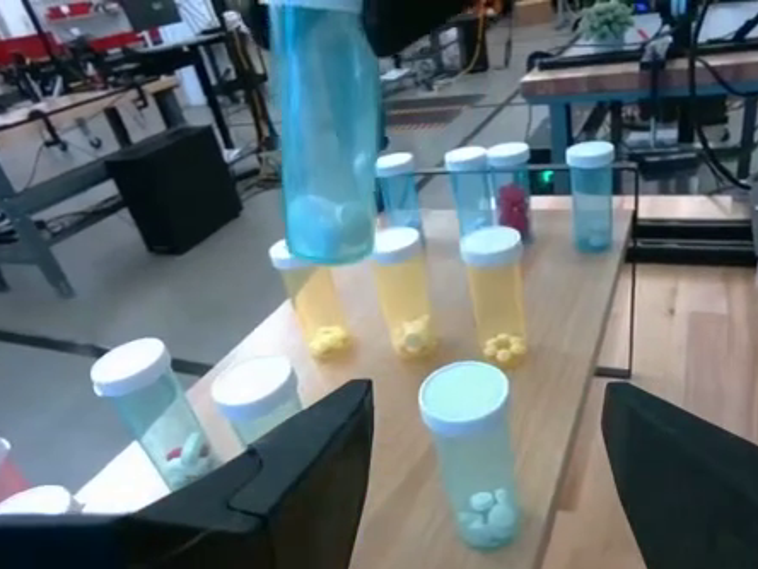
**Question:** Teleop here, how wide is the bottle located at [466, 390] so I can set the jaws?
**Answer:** About 2.2 centimetres

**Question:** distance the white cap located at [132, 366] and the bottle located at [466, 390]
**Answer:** About 12.5 centimetres

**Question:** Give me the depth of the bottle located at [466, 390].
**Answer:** About 15.8 centimetres

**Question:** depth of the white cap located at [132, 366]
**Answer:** About 19.7 centimetres

